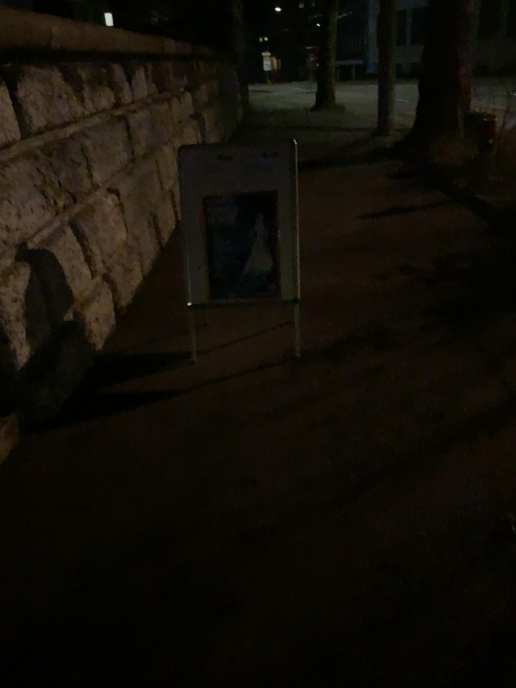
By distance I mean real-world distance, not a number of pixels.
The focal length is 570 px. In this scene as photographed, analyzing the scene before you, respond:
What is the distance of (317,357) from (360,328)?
1.62ft

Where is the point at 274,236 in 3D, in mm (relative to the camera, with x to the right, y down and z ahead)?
(95, -549, 3154)

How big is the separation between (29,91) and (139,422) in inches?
70.8

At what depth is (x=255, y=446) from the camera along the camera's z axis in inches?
99.0

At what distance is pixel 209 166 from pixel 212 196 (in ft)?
0.54

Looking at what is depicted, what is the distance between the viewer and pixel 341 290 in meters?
4.30

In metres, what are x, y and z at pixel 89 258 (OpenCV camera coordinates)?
(-1.03, -0.48, 3.51)

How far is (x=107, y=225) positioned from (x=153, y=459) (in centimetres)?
206

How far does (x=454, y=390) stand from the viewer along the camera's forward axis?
286cm

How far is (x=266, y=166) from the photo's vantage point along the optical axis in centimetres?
313

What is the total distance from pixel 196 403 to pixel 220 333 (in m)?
0.87

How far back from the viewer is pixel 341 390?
9.68 ft

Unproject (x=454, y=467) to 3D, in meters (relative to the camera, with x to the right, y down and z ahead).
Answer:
(0.78, 0.52, 2.28)

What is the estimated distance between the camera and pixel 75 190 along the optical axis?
3.38 meters

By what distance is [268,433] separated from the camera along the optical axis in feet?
8.57

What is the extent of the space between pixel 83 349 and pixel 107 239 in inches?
40.5

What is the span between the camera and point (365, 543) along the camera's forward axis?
1931 mm

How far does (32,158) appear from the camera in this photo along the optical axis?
2.85m
